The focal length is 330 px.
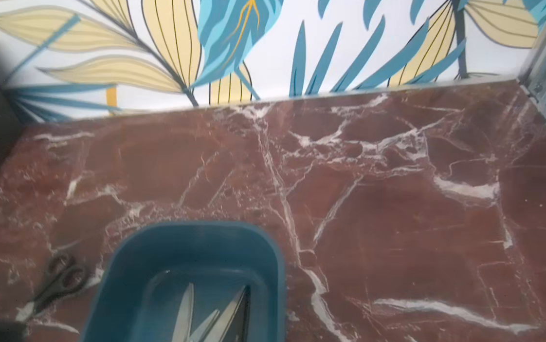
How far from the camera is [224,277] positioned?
0.34m

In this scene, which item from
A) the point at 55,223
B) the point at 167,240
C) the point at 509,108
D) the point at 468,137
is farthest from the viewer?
the point at 509,108

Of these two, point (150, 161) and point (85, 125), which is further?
point (85, 125)

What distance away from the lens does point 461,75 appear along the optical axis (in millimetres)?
592

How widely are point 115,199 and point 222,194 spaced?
152 mm

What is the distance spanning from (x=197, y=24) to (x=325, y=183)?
0.977ft

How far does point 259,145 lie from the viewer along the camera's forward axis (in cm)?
48.7

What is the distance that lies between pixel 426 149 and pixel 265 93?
26.6cm

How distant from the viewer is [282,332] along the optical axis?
23.7cm

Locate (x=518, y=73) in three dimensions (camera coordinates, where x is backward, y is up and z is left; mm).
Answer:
(-589, 133, -373)

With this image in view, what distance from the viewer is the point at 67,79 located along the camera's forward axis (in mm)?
552

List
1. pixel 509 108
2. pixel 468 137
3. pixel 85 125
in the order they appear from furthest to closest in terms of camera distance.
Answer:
pixel 85 125
pixel 509 108
pixel 468 137

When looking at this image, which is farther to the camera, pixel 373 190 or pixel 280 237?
pixel 373 190

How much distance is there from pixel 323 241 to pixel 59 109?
53.7 cm

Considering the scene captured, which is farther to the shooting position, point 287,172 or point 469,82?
point 469,82

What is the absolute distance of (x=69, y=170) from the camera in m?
0.47

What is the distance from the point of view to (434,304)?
320 mm

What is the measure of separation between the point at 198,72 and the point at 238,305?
1.258 feet

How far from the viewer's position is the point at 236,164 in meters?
0.46

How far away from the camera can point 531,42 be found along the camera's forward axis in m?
0.56

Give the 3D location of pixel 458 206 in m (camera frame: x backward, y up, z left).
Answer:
(-0.397, -0.040, -0.203)

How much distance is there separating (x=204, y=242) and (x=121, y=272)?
8.6 centimetres

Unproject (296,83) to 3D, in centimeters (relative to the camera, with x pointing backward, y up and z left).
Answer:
(-58.4, 13.3, -3.3)
